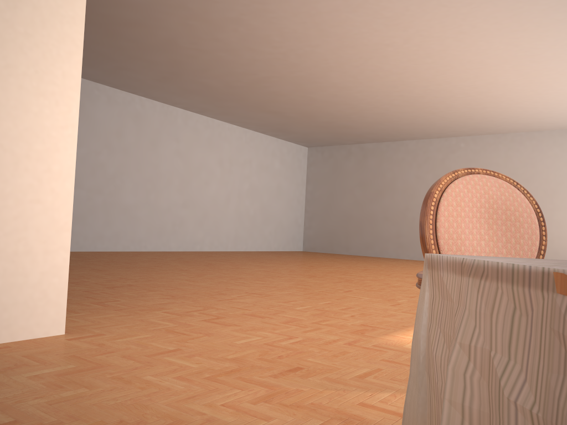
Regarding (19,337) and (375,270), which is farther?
(375,270)

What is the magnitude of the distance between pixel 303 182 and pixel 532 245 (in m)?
17.4

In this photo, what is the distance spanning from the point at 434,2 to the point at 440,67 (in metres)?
2.74

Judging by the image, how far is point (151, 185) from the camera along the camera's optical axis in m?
13.0

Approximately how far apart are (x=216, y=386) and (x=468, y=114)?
12205mm

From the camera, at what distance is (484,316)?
694 millimetres

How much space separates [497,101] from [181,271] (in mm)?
8401

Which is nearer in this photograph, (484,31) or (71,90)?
(71,90)

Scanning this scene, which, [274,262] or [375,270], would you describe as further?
[274,262]

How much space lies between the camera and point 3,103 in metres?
2.71

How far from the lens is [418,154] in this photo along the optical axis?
16311 mm

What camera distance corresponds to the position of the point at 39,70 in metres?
2.87

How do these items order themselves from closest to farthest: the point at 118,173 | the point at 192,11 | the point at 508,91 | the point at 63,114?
1. the point at 63,114
2. the point at 192,11
3. the point at 508,91
4. the point at 118,173

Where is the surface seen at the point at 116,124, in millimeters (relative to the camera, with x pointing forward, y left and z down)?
(12084, 4122, -2321)

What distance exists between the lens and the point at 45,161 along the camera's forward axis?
2913 mm

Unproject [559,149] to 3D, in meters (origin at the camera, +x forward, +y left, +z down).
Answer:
(13.87, -7.80, -1.94)

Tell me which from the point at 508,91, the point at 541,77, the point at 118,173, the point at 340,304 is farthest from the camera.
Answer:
the point at 118,173

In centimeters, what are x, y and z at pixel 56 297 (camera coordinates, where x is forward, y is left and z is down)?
(299, 138, 48)

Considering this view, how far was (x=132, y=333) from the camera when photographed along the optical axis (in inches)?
124

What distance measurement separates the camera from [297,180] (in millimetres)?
18452

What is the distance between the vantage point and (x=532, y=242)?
4.70 feet

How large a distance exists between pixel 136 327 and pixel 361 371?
5.31 feet

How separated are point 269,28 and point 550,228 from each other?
1035cm
